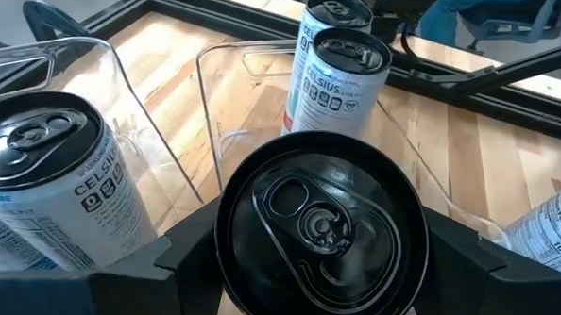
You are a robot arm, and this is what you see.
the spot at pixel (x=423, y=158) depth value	371 mm
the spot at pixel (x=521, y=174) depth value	375 mm
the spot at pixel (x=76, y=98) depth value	147 mm
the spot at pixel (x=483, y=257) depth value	63 mm
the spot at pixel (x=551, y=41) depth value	1573 mm
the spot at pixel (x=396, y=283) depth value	73 mm
